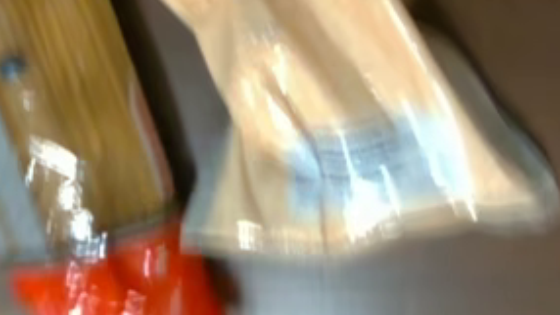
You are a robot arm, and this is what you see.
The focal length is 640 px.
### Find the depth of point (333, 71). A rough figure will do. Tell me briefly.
229mm.

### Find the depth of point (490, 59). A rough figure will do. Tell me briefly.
257mm.

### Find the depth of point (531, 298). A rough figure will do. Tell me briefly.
290mm.

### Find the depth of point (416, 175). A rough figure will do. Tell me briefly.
238mm.

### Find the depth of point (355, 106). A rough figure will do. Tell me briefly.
232mm.

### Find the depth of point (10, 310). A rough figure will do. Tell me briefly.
301mm.

